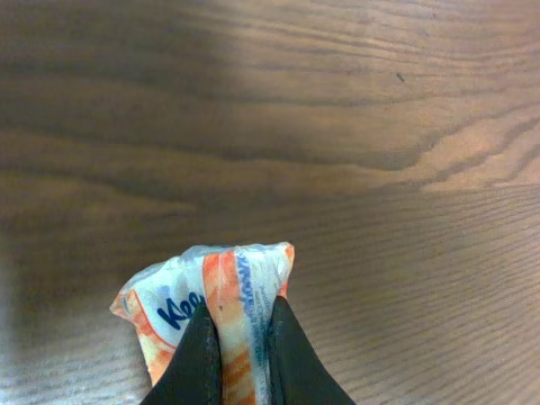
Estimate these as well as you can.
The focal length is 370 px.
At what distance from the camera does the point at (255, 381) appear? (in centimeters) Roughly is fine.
Approx. 8 centimeters

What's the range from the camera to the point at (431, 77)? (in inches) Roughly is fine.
Approx. 10 inches

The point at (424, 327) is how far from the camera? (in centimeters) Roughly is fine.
Approx. 21 centimeters

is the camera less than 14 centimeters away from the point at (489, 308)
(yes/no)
No

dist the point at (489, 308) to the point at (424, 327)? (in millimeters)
Approx. 61 millimeters

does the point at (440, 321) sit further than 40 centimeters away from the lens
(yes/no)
No

